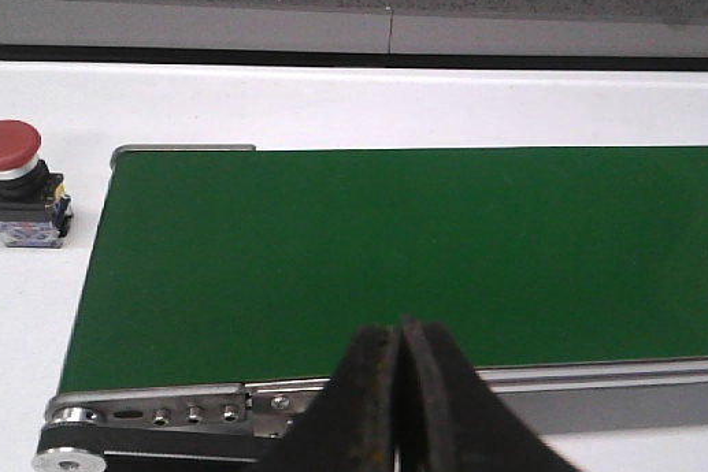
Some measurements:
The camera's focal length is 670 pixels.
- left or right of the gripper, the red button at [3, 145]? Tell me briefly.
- To bring the tool in line with the red button at [3, 145], nudge it left.
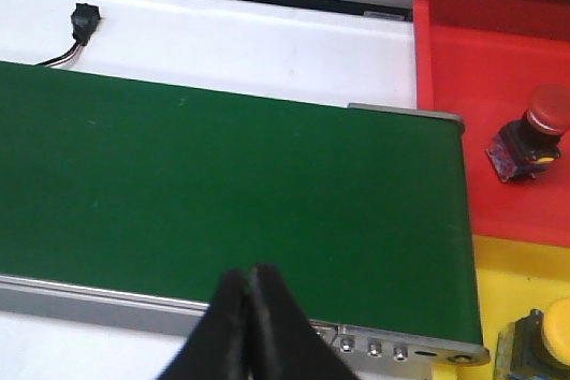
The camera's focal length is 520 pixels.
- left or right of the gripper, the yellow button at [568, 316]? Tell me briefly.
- To bring the tool in line with the yellow button at [568, 316], nudge it right.
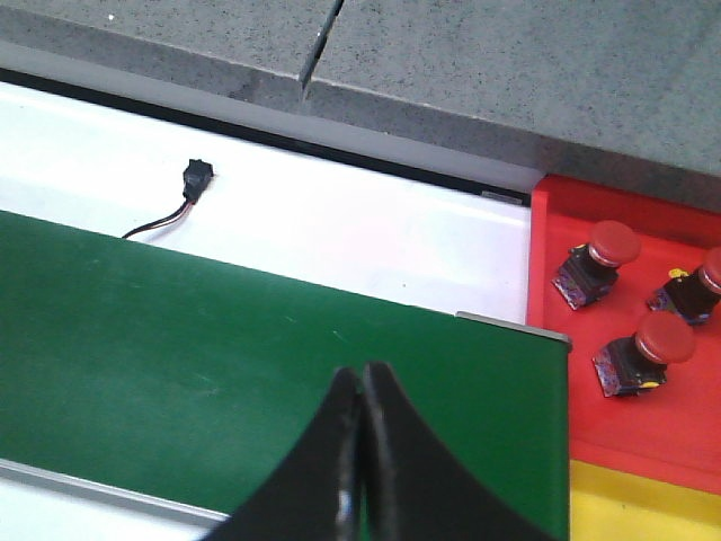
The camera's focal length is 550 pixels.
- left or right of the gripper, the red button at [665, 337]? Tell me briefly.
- To bring the tool in line with the red button at [665, 337], nudge it right.
